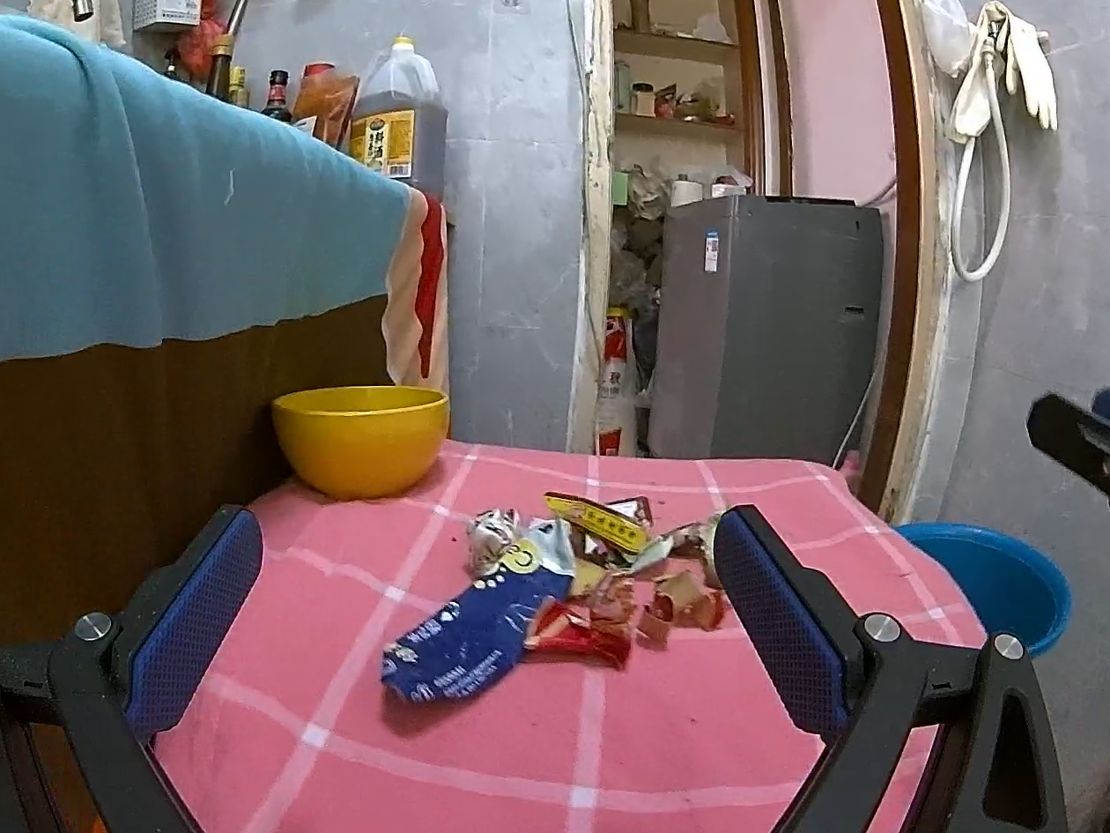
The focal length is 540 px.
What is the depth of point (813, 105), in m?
1.478
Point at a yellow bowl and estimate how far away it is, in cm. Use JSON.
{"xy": [359, 437], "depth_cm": 34.6}
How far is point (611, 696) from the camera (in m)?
0.193
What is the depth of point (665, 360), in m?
1.582
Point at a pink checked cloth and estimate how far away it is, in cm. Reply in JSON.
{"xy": [390, 774], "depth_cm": 15.4}
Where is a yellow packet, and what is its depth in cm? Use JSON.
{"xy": [598, 521], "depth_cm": 31.0}
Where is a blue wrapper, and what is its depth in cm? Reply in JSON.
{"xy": [474, 628], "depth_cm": 22.5}
